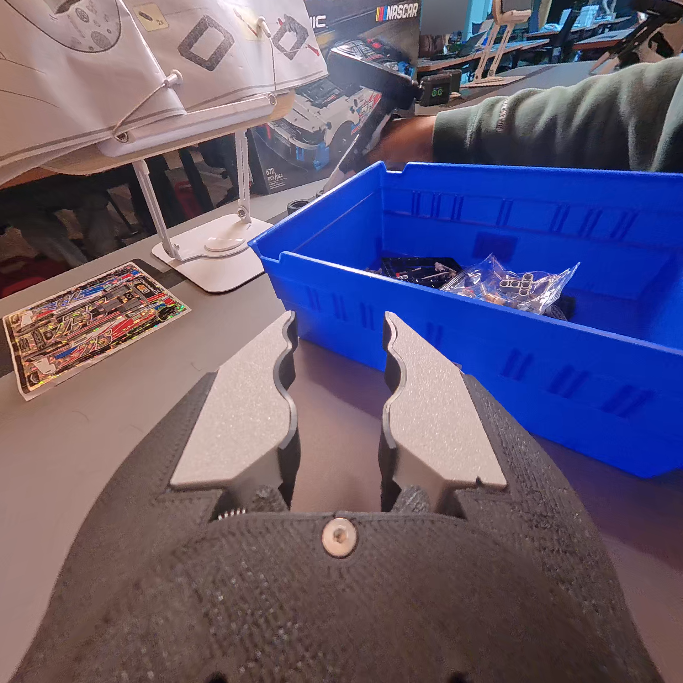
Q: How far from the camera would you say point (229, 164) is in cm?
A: 127.3
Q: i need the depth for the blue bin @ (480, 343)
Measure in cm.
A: 15.6
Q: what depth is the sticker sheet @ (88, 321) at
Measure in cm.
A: 34.0
